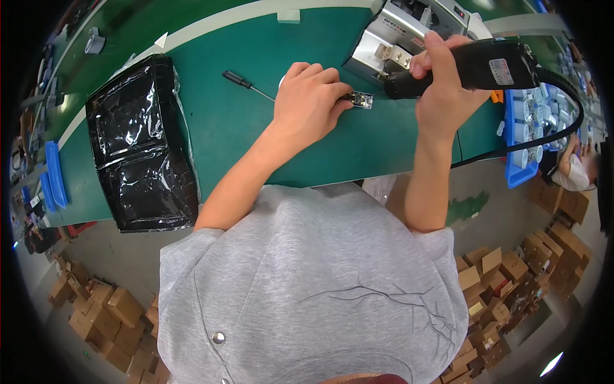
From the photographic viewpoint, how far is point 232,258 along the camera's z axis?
0.737 ft

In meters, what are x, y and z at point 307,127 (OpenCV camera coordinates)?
(-0.005, -0.075, 0.239)

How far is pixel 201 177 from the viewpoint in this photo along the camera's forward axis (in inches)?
14.13

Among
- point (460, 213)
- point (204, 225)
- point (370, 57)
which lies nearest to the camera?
point (370, 57)

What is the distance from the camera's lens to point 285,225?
0.836 feet

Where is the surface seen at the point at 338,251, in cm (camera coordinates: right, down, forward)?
(3.6, 8.8, 25.7)

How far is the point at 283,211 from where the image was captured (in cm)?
27.9

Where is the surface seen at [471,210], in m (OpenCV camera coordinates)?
(1.452, 0.213, 1.348)

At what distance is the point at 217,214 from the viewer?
0.958ft

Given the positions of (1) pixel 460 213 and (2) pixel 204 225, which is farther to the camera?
(1) pixel 460 213

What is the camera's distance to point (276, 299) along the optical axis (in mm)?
174

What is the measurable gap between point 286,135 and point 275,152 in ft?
0.092

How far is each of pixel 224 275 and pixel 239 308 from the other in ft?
0.179

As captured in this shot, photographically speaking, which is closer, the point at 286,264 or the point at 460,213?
the point at 286,264

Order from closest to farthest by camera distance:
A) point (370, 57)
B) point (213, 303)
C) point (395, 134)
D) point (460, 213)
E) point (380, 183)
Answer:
1. point (213, 303)
2. point (370, 57)
3. point (395, 134)
4. point (380, 183)
5. point (460, 213)

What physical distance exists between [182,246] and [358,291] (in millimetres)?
278

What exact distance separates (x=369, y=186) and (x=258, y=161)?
3.336 ft

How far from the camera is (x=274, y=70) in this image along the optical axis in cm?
30.2

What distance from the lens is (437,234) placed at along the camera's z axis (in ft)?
0.888

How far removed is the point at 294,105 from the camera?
0.764 ft

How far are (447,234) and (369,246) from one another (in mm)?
145

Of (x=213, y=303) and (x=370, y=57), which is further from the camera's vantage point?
(x=370, y=57)

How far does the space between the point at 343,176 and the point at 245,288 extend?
276 millimetres
